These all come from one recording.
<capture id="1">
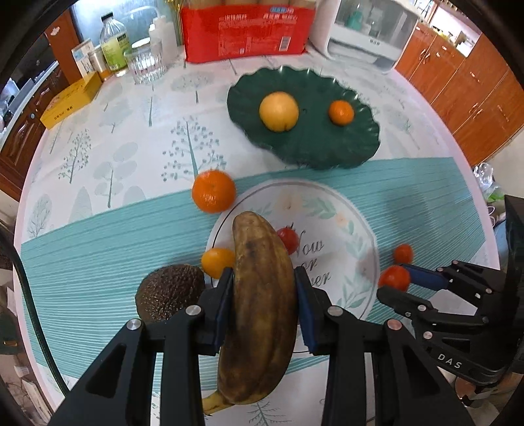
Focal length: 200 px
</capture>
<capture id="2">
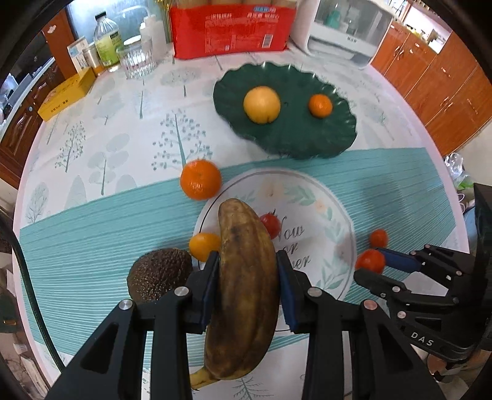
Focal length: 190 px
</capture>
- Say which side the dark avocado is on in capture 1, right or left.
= left
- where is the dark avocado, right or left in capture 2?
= left
